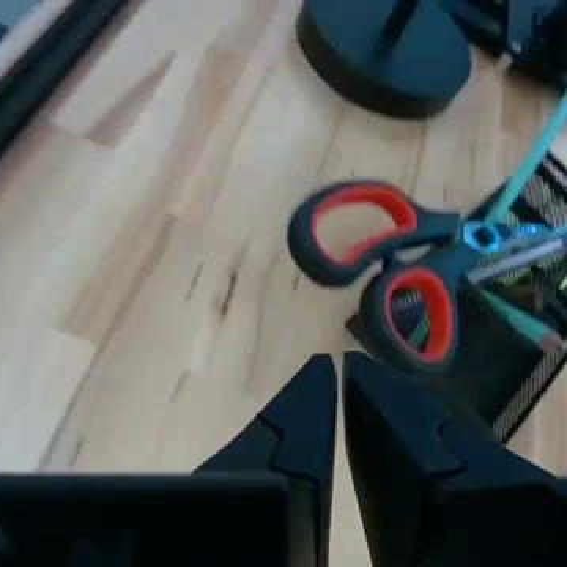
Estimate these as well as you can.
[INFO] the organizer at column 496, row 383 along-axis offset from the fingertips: 16 cm.
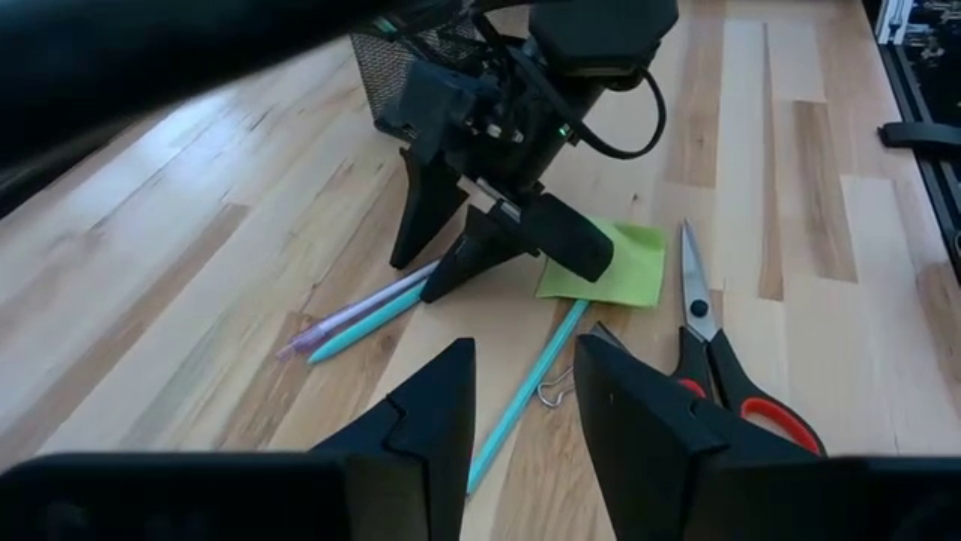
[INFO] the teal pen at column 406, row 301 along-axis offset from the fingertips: 20 cm.
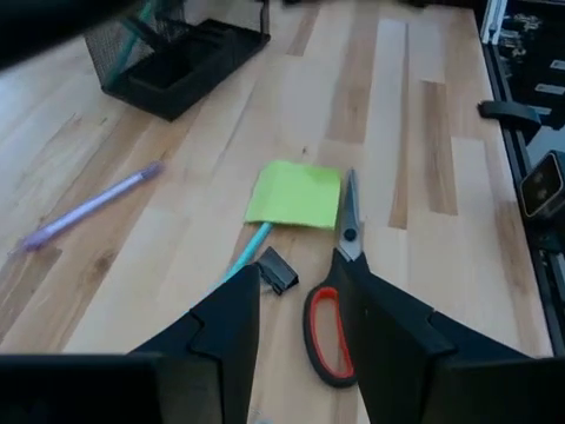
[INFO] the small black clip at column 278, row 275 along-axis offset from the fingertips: 15 cm.
